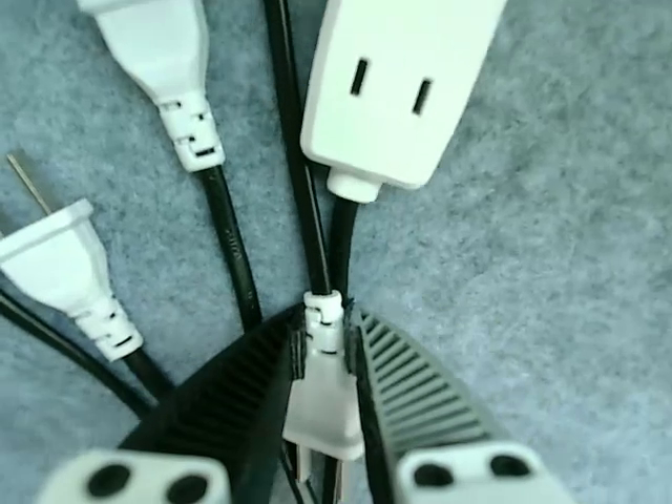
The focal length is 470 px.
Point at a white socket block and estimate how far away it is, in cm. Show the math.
Location: (404, 89)
Edge pixels: (311, 73), (463, 108)
Size in pixels = √((463 − 311)² + (108 − 73)²) = 156 px
Physical size ≈ 3.0 cm
Depth = focal length × physical size / size in pixels = 470 × 3.0 / 156 = 9.0 cm
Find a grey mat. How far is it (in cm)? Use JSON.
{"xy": [546, 263], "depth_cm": 11.8}
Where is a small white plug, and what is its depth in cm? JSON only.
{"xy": [320, 404], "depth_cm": 12.4}
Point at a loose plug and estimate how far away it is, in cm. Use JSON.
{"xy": [58, 268], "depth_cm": 10.4}
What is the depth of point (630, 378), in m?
0.128
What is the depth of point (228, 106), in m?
0.106
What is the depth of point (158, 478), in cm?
7.1
